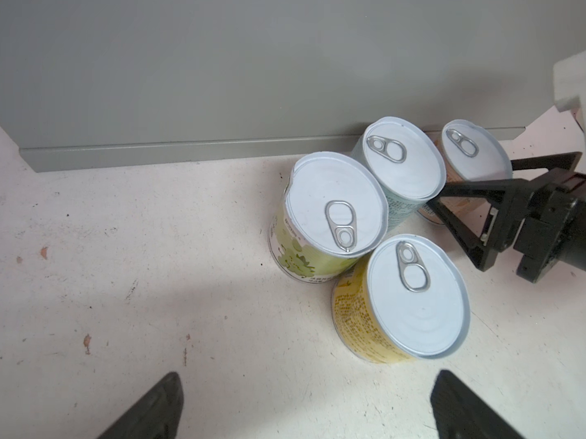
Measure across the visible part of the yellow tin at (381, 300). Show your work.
Physical size: about 9.3 cm
Edges: (331, 306), (466, 291)
Apparent size = sqrt((466 - 331)^2 + (306 - 291)^2) = 136 px
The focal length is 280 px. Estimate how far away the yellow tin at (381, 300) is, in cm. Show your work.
Distance = focal length * physical size / apparent size = 280 * 9.3 / 136 = 19.1 cm
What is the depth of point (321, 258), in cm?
17.4
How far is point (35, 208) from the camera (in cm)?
18.6
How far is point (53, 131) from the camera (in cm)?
17.5
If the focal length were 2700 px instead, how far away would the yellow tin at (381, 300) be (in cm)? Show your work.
Distance = focal length * physical size / apparent size = 2700 * 9.3 / 136 = 184.6 cm
